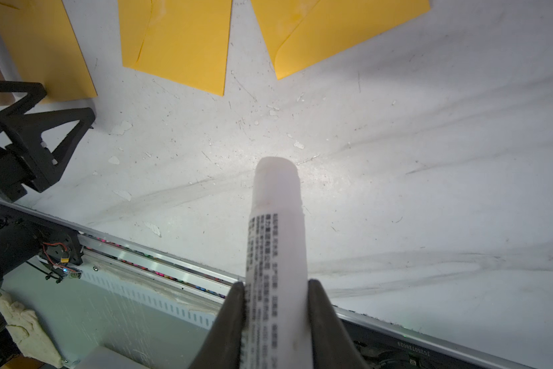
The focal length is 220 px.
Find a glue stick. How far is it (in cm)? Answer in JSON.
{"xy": [276, 330], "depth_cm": 6.9}
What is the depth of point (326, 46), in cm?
16.8
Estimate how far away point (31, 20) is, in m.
0.233
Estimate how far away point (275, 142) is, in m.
0.210
